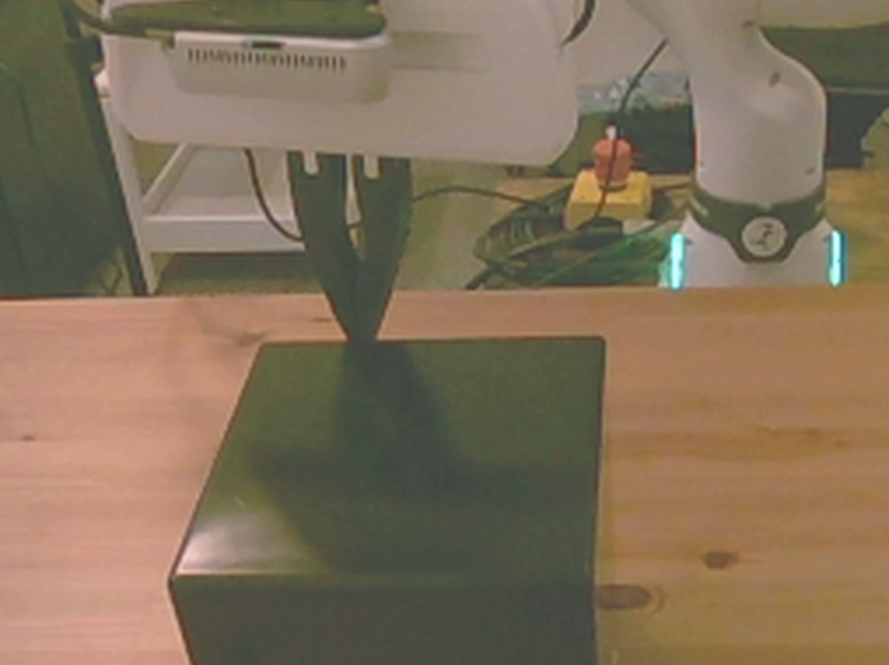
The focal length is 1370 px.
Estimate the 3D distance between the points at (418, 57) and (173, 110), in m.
0.114
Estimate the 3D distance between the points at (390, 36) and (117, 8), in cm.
11.4
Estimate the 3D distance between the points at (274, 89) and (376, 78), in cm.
4.5
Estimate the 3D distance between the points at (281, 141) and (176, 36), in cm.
5.9
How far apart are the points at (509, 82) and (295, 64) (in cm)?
9.0
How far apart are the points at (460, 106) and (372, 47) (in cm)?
4.2
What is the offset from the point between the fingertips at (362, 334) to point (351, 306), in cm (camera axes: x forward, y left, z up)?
-1.3, 0.3, 1.2
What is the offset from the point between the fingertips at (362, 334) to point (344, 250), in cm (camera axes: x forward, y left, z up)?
-2.9, 0.4, 3.6
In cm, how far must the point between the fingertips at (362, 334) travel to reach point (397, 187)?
7.8
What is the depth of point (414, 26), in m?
0.541
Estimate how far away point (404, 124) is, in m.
0.559
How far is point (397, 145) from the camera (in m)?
0.566
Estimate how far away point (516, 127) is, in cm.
54.9
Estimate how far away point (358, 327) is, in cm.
62.2
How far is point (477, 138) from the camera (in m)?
0.555
